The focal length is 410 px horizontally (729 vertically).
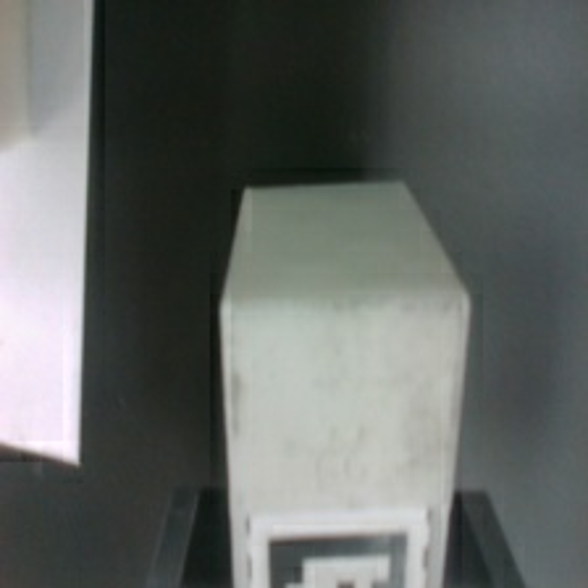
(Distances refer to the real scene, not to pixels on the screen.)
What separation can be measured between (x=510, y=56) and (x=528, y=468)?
0.057 metres

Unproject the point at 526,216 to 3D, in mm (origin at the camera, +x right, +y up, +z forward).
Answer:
(51, 9, 92)

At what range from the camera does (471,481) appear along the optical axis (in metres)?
0.104

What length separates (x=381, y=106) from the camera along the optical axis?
86 mm

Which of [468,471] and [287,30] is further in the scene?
[468,471]

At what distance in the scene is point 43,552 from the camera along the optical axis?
101 mm

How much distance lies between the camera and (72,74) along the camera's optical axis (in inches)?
3.21

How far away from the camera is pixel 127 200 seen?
0.087 metres

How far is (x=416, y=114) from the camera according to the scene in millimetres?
87

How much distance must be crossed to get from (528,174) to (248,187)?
0.061 m

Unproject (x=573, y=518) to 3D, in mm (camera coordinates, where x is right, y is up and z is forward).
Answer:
(71, -33, 107)

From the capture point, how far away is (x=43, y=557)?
0.101 m

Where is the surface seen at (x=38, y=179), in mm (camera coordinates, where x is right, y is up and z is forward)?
(-53, 13, 85)

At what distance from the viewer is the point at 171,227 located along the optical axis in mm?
88

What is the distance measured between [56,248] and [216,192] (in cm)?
3.4

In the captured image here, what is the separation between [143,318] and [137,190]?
0.016 m

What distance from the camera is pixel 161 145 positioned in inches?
3.36

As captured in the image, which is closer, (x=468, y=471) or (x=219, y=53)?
(x=219, y=53)

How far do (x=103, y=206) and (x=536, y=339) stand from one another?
0.324 ft
